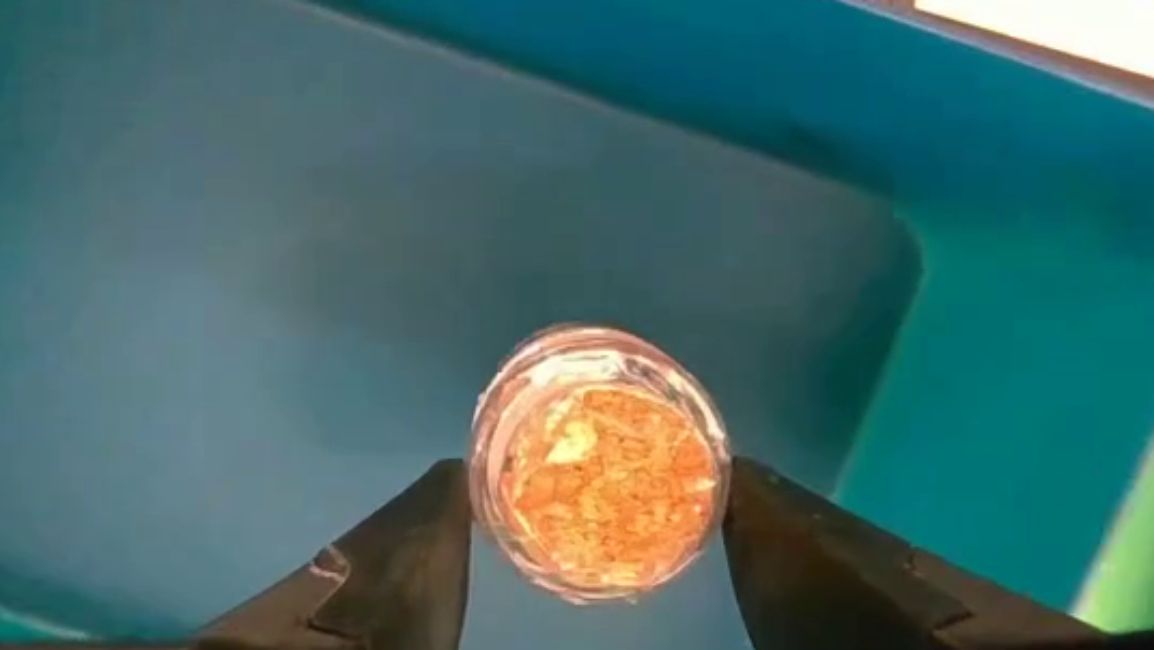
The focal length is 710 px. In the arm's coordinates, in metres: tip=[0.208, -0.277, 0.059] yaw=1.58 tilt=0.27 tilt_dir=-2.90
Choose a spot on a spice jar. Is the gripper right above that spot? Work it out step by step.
Spice jar: at (597, 461)
Where the gripper would land: (614, 495)
Offset right in the picture: about -0.003 m
Offset up in the picture: about 0.006 m
Picture right, in the arm's axes = (cos(yaw), sin(yaw)) = (cos(1.58), sin(1.58)) = (-0.009, 1.000)
Picture up, in the arm's axes = (-sin(yaw), cos(yaw)) = (-1.000, -0.009)
Move = offset right * picture right + offset up * picture up = -0.003 * (-0.009, 1.000) + 0.006 * (-1.000, -0.009) = (-0.006, -0.003) m
Target = tip + move = (0.208, -0.277) + (-0.006, -0.003) = (0.202, -0.280) m
Length of the move = sqrt((-0.006)^2 + (-0.003)^2) = 0.007 m
Lined up (within 0.02 m)? 0.007 < 0.02, so yes
